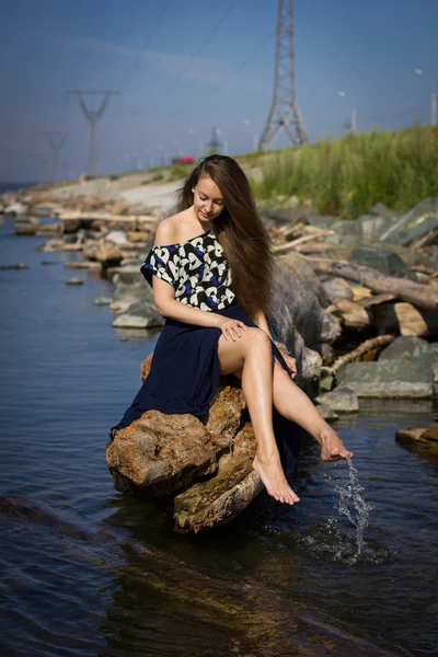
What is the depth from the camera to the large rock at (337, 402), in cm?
798.8
